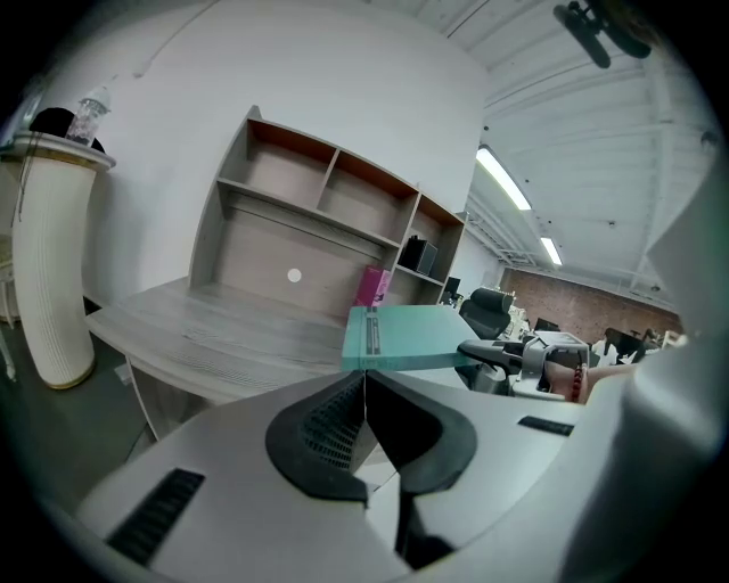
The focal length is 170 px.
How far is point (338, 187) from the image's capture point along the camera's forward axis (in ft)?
1.907

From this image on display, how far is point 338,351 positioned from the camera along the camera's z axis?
1.430 feet

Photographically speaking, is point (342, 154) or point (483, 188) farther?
point (483, 188)

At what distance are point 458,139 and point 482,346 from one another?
1.035 m

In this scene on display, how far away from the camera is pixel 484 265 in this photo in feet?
13.936

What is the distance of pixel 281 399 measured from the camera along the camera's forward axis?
6.7 centimetres

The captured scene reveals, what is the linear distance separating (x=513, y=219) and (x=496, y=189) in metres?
0.931

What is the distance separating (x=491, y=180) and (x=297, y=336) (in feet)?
10.599

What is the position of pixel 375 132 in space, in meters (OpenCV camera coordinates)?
(0.050, -0.633, 0.556)

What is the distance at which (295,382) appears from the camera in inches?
11.01

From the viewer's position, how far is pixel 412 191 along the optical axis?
55.6cm

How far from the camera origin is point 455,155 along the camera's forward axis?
0.685m

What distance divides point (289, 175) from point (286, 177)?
0.013 metres

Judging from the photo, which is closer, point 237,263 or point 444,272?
point 237,263

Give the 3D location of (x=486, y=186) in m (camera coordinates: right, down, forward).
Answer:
(2.011, -1.669, 2.200)

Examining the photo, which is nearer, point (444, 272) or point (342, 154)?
point (342, 154)

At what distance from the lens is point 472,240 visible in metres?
3.934

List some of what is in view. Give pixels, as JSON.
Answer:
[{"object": "book", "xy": [410, 338]}]
